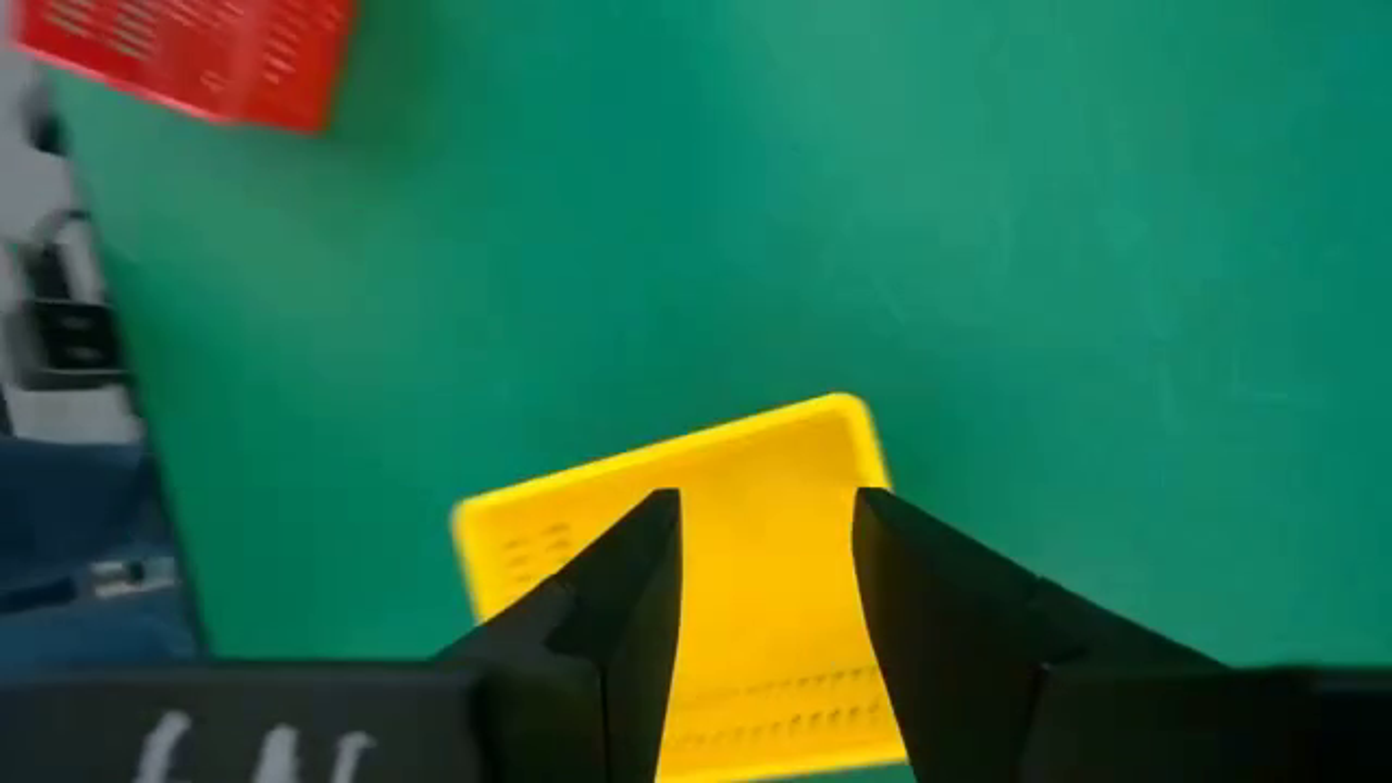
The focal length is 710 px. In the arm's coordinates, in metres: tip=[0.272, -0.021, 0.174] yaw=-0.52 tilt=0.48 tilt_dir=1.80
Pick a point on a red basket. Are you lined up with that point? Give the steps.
Red basket: pixel (268, 42)
Spot straight below the gripper: (871, 438)
Error right in the image ≈ -0.259 m
Error up in the image ≈ 0.172 m
Image right, in the arm's axes = (cos(yaw), sin(yaw)) = (cos(-0.52), sin(-0.52)) = (0.868, -0.497)
Image up, in the arm's axes = (-sin(yaw), cos(yaw)) = (0.497, 0.868)
Move = error right × image right + error up × image up = -0.259 × (0.868, -0.497) + 0.172 × (0.497, 0.868) = (-0.139, 0.278) m
New position = tip + move = (0.272, -0.021) + (-0.139, 0.278) = (0.133, 0.257) m
Length of the move = √((-0.139)² + 0.278²) = 0.311 m
Lined up (within 0.02 m)? 0.311 ≥ 0.02, so no
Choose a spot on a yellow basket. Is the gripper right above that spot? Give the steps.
Yellow basket: pixel (779, 705)
Spot straight below the gripper: (871, 438)
Error right in the image ≈ -0.029 m
Error up in the image ≈ -0.098 m
Image right, in the arm's axes = (cos(yaw), sin(yaw)) = (cos(-0.52), sin(-0.52)) = (0.868, -0.497)
Image up, in the arm's axes = (-sin(yaw), cos(yaw)) = (0.497, 0.868)
Move = error right × image right + error up × image up = -0.029 × (0.868, -0.497) + (-0.098) × (0.497, 0.868) = (-0.074, -0.071) m
New position = tip + move = (0.272, -0.021) + (-0.074, -0.071) = (0.198, -0.092) m
Length of the move = √((-0.074)² + (-0.071)²) = 0.103 m
Lined up (within 0.02 m)? 0.103 ≥ 0.02, so no
